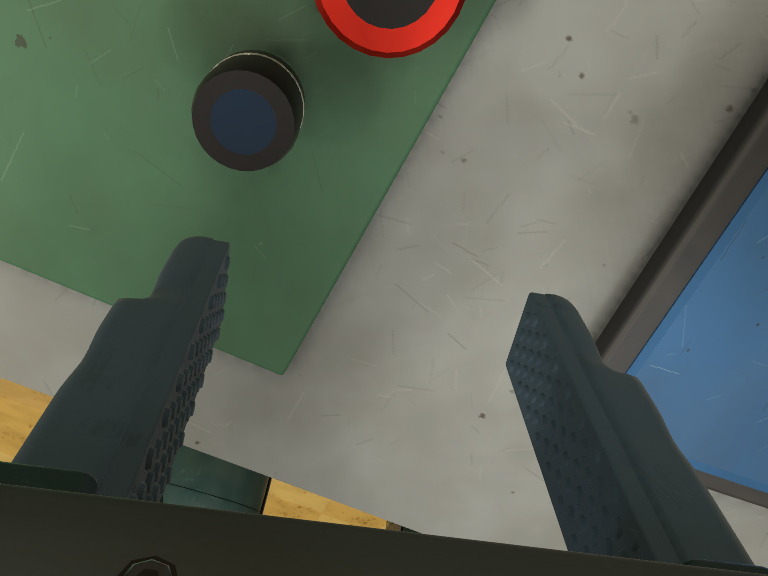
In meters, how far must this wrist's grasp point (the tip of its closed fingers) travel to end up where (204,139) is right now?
0.114

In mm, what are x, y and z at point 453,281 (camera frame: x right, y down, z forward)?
(33, -3, 332)

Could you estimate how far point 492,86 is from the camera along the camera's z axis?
0.951 feet

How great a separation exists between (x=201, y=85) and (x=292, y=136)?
3.4cm

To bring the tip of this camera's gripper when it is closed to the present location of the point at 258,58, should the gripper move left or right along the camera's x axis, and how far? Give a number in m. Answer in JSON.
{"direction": "left", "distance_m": 0.041}

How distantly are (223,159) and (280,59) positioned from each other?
0.148 feet

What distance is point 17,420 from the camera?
4.823ft

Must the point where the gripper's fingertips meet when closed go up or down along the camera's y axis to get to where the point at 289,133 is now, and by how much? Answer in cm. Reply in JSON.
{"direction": "up", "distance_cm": 5.6}

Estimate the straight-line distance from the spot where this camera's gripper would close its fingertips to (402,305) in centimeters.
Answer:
18.5

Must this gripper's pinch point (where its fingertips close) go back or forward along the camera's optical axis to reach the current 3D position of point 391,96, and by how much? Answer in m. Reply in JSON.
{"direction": "forward", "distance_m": 0.132}

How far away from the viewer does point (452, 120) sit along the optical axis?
0.296 meters

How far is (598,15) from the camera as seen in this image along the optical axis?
0.912ft

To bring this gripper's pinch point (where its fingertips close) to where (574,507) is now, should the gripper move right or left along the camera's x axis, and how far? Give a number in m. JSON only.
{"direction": "right", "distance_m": 0.033}

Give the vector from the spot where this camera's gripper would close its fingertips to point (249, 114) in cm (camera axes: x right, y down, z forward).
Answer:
(-4.3, -6.2, 7.8)

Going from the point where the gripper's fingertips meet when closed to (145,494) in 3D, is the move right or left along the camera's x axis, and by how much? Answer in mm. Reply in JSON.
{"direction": "left", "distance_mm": 28}

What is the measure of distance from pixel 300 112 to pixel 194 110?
3.5 cm

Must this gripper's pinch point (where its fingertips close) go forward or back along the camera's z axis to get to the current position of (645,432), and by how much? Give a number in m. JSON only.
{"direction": "back", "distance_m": 0.042}

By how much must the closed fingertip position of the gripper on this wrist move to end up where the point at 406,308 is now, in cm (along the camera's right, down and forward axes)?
(1.3, 0.6, 18.5)

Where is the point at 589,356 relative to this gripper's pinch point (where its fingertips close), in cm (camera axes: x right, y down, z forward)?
(4.1, 0.9, -2.3)

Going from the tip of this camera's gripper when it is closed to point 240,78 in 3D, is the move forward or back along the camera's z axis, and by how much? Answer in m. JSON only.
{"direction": "forward", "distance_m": 0.072}
